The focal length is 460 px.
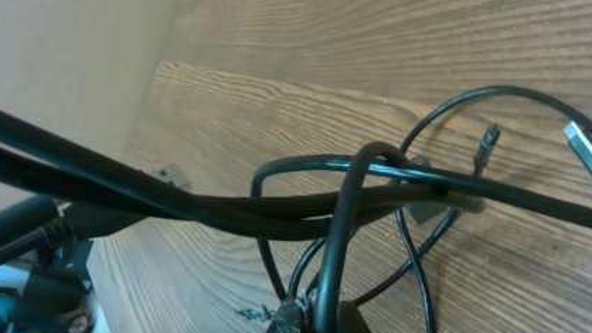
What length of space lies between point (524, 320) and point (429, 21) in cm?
22.3

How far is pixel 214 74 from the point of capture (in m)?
0.67

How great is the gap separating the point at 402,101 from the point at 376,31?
0.08 m

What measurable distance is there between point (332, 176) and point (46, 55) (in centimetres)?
67.6

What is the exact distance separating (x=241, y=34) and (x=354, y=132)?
31.5cm

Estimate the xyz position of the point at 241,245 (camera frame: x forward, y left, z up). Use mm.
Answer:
(482, 55, -81)

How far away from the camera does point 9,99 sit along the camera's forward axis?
2.695 feet

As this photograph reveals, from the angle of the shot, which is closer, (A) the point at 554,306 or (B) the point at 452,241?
(A) the point at 554,306

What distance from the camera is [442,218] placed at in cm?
29.0

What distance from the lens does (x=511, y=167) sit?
0.26m

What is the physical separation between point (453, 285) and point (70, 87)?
31.94 inches

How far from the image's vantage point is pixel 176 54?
83.7 cm

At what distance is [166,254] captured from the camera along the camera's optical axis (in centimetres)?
63.2

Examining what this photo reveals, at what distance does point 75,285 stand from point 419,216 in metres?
3.96

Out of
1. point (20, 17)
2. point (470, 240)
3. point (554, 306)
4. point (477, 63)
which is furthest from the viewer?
point (20, 17)

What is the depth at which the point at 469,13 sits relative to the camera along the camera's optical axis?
0.32 meters

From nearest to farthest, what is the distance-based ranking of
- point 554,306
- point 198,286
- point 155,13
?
point 554,306 → point 198,286 → point 155,13

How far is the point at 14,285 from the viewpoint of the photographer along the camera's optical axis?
3549 millimetres

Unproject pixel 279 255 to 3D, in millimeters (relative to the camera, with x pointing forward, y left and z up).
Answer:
(420, 14, -80)

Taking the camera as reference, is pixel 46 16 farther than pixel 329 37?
Yes

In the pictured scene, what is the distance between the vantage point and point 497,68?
0.28 meters

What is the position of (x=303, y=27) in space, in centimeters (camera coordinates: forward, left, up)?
(49.8, -0.9, 15.1)

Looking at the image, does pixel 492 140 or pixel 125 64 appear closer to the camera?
pixel 492 140
